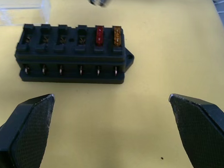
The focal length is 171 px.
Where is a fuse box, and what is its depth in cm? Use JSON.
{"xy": [72, 54], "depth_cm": 13.5}
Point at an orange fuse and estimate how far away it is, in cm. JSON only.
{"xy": [116, 36], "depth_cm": 13.8}
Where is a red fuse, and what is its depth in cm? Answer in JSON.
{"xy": [99, 36], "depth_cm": 13.9}
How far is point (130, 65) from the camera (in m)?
0.160
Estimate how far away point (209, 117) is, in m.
0.067
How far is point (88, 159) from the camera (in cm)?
12.0
